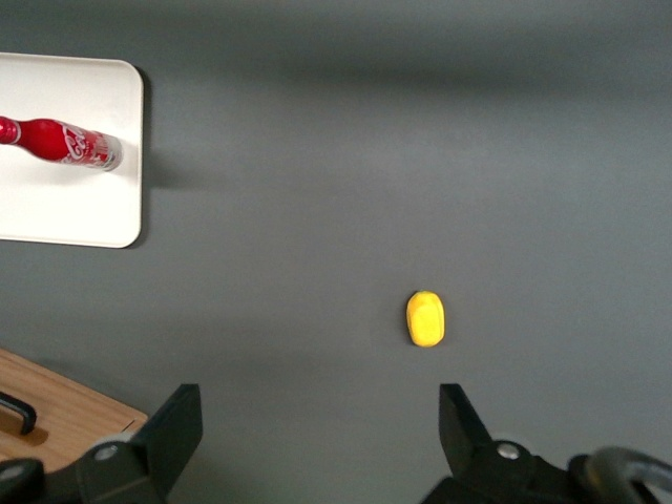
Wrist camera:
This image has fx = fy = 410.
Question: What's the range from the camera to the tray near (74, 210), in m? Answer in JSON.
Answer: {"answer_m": 0.595}

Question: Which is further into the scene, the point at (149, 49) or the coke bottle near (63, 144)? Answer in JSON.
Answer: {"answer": "point at (149, 49)"}

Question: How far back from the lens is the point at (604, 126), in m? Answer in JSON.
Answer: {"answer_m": 0.558}

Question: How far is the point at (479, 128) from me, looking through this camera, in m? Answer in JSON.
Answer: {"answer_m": 0.564}

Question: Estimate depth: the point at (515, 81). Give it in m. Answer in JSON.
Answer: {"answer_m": 0.555}

